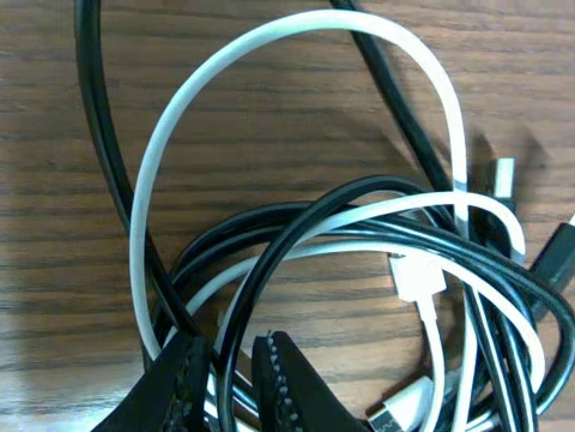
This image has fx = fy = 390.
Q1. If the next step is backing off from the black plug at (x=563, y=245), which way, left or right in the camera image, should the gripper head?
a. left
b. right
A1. a

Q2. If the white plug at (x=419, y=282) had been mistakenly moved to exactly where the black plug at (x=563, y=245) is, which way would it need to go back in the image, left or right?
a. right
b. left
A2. b

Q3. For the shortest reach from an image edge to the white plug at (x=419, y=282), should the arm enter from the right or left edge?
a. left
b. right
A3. b

